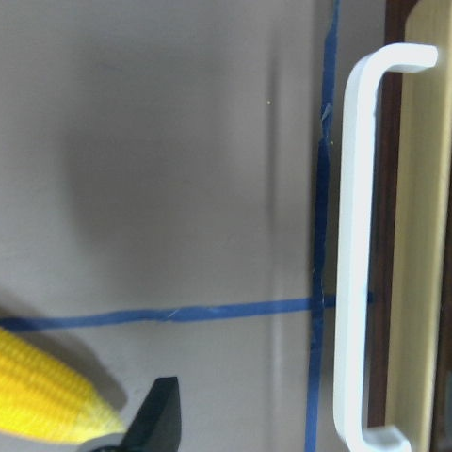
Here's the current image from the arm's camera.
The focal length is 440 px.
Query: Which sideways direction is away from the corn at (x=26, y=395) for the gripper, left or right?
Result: right
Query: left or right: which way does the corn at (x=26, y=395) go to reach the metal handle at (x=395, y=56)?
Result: right
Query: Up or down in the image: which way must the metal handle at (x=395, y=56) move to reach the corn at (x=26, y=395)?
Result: down
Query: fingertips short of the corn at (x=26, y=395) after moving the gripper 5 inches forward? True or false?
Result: False
